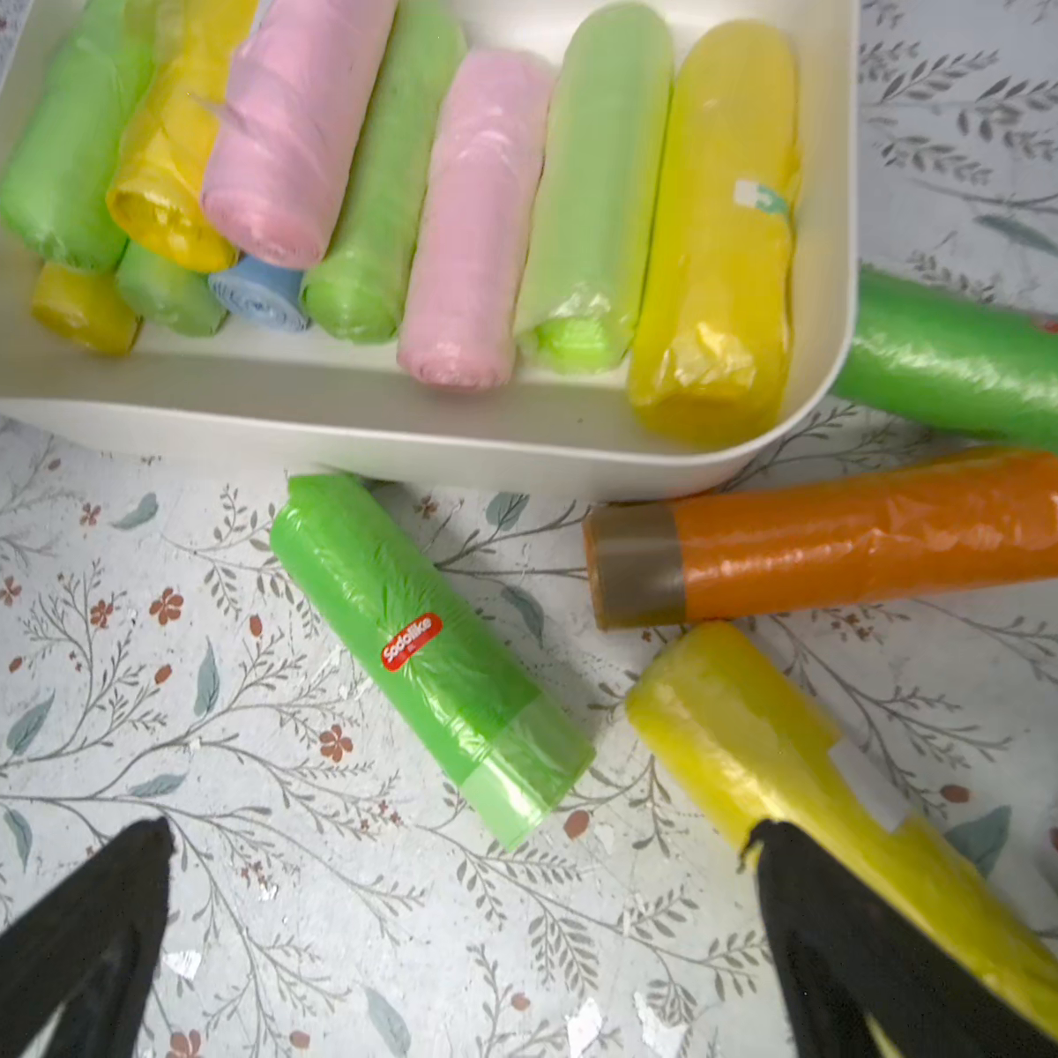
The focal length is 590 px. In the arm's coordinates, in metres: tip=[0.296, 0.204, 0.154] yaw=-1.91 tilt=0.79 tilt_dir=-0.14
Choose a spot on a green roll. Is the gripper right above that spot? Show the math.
Green roll: at (509, 751)
Where the gripper would land: (533, 789)
Gap right in the image ≈ -0.008 m
Gap up in the image ≈ 0.011 m
Image right, in the arm's axes = (cos(yaw), sin(yaw)) = (cos(-1.91), sin(-1.91)) = (-0.333, -0.943)
Image up, in the arm's axes = (-sin(yaw), cos(yaw)) = (0.943, -0.333)
Move = gap right × image right + gap up × image up = -0.008 × (-0.333, -0.943) + 0.011 × (0.943, -0.333) = (0.013, 0.004) m
Target = tip + move = (0.296, 0.204) + (0.013, 0.004) = (0.309, 0.208) m
Distance to move = √(0.013² + 0.004²) = 0.014 m
Lined up (within 0.02 m)? 0.014 < 0.02, so yes
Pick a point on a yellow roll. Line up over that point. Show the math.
Yellow roll: at (750, 747)
Where the gripper would land: (533, 789)
Gap right in the image ≈ 0.067 m
Gap up in the image ≈ 0.013 m
Image right, in the arm's axes = (cos(yaw), sin(yaw)) = (cos(-1.91), sin(-1.91)) = (-0.333, -0.943)
Image up, in the arm's axes = (-sin(yaw), cos(yaw)) = (0.943, -0.333)
Move = gap right × image right + gap up × image up = 0.067 × (-0.333, -0.943) + 0.013 × (0.943, -0.333) = (-0.010, -0.068) m
Target = tip + move = (0.296, 0.204) + (-0.010, -0.068) = (0.286, 0.136) m
Distance to move = √((-0.010)² + (-0.068)²) = 0.069 m
Lined up before moving (within 0.02 m)? 0.069 ≥ 0.02, so no
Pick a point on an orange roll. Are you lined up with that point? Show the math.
Orange roll: at (973, 519)
Where the gripper would land: (533, 789)
Gap right in the image ≈ 0.138 m
Gap up in the image ≈ 0.076 m
Image right, in the arm's axes = (cos(yaw), sin(yaw)) = (cos(-1.91), sin(-1.91)) = (-0.333, -0.943)
Image up, in the arm's axes = (-sin(yaw), cos(yaw)) = (0.943, -0.333)
Move = gap right × image right + gap up × image up = 0.138 × (-0.333, -0.943) + 0.076 × (0.943, -0.333) = (0.026, -0.155) m
Target = tip + move = (0.296, 0.204) + (0.026, -0.155) = (0.322, 0.049) m
Distance to move = √(0.026² + (-0.155)²) = 0.157 m
Lined up (within 0.02 m)? 0.157 ≥ 0.02, so no
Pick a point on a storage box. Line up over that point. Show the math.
Storage box: at (303, 402)
Where the gripper would land: (533, 789)
Gap right in the image ≈ -0.112 m
Gap up in the image ≈ 0.159 m
Image right, in the arm's axes = (cos(yaw), sin(yaw)) = (cos(-1.91), sin(-1.91)) = (-0.333, -0.943)
Image up, in the arm's axes = (-sin(yaw), cos(yaw)) = (0.943, -0.333)
Move = gap right × image right + gap up × image up = -0.112 × (-0.333, -0.943) + 0.159 × (0.943, -0.333) = (0.187, 0.053) m
Target = tip + move = (0.296, 0.204) + (0.187, 0.053) = (0.483, 0.257) m
Distance to move = √(0.187² + 0.053²) = 0.194 m
Lined up before moving (within 0.02 m)? 0.194 ≥ 0.02, so no
